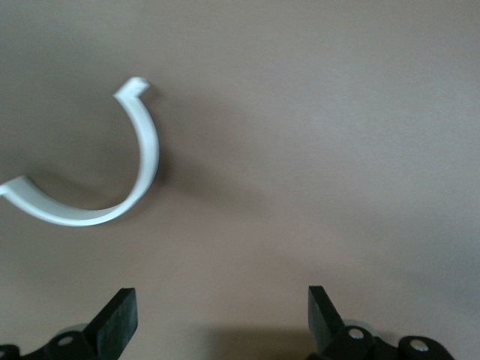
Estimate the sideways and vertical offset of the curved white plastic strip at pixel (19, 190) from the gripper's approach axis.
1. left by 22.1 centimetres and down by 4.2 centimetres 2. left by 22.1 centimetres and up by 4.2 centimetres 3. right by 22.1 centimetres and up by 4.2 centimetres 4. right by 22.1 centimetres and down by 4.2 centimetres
2.
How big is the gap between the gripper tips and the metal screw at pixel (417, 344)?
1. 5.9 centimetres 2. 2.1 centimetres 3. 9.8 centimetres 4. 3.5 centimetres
3.
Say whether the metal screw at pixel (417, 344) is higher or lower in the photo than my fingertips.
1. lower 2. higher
1.
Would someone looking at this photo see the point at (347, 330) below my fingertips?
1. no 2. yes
2.
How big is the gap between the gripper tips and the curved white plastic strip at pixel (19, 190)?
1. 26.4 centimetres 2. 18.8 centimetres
1.
